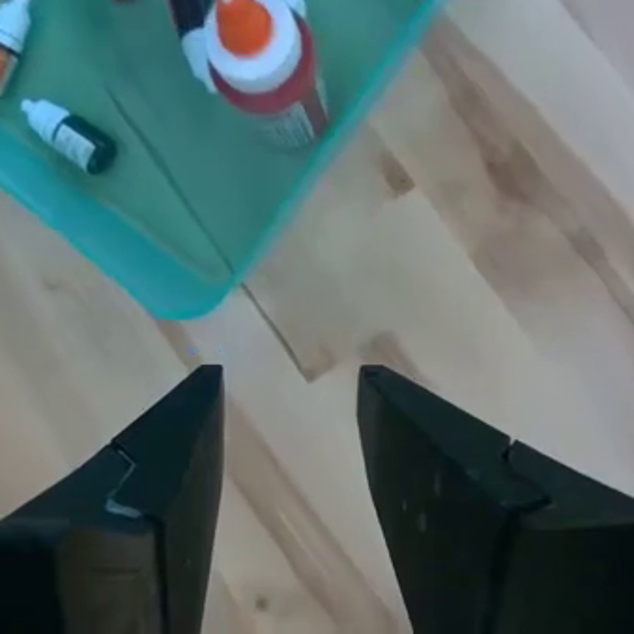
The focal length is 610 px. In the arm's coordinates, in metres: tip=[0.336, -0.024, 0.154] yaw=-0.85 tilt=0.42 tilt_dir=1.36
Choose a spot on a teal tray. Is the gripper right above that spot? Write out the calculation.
Teal tray: pixel (176, 219)
Spot straight below the gripper: (367, 328)
Offset right in the picture ~ -0.086 m
Offset up in the picture ~ 0.049 m
Picture right, in the arm's axes = (cos(yaw), sin(yaw)) = (cos(-0.85), sin(-0.85)) = (0.660, -0.751)
Picture up, in the arm's axes = (-sin(yaw), cos(yaw)) = (0.751, 0.660)
Move = offset right * picture right + offset up * picture up = -0.086 * (0.660, -0.751) + 0.049 * (0.751, 0.660) = (-0.020, 0.097) m
Goal = tip + move = (0.336, -0.024) + (-0.020, 0.097) = (0.316, 0.073) m
Length of the move = sqrt((-0.020)**2 + 0.097**2) = 0.099 m
Lined up (within 0.02 m)? 0.099 >= 0.02, so no
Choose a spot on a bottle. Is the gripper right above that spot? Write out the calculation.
Bottle: pixel (64, 129)
Spot straight below the gripper: (367, 328)
Offset right in the picture ~ -0.132 m
Offset up in the picture ~ 0.088 m
Picture right, in the arm's axes = (cos(yaw), sin(yaw)) = (cos(-0.85), sin(-0.85)) = (0.660, -0.751)
Picture up, in the arm's axes = (-sin(yaw), cos(yaw)) = (0.751, 0.660)
Move = offset right * picture right + offset up * picture up = -0.132 * (0.660, -0.751) + 0.088 * (0.751, 0.660) = (-0.021, 0.157) m
Goal = tip + move = (0.336, -0.024) + (-0.021, 0.157) = (0.315, 0.133) m
Length of the move = sqrt((-0.021)**2 + 0.157**2) = 0.158 m
Lined up (within 0.02 m)? 0.158 >= 0.02, so no
